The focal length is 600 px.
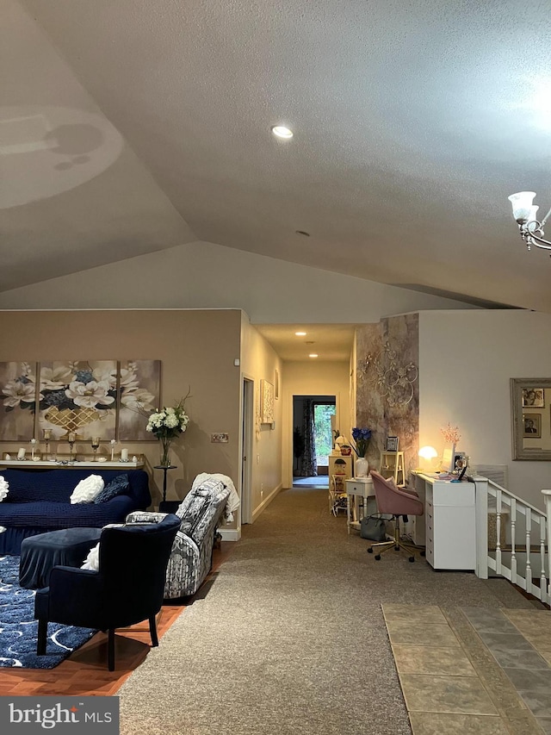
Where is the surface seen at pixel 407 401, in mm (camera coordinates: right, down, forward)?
(1654, 420, 7559)

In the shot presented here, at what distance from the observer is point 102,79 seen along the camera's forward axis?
13.6 ft

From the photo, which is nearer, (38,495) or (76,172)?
(76,172)

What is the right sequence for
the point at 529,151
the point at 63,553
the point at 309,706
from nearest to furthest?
1. the point at 309,706
2. the point at 529,151
3. the point at 63,553

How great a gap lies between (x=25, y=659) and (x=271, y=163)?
3.92 metres

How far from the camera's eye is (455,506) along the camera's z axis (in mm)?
5910

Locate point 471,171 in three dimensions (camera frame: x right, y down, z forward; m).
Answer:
(1.31, -1.31, 4.04)

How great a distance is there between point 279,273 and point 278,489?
19.2ft

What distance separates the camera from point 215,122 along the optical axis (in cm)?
443

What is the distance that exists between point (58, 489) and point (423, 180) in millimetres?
5175

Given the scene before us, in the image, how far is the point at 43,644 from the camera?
3623 millimetres

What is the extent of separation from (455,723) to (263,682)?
3.37ft

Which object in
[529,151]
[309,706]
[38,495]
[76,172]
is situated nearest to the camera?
[309,706]

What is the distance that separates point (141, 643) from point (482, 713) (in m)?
2.11

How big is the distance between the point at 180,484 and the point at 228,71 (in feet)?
16.2

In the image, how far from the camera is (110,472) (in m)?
7.16

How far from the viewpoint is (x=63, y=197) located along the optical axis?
19.6ft

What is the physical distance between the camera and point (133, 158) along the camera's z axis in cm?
560

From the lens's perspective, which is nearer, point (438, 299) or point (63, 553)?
point (63, 553)

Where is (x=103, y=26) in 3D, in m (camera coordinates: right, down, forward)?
(-1.00, -1.98, 3.50)

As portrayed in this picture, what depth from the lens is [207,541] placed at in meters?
5.16

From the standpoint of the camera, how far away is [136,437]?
7.43 m
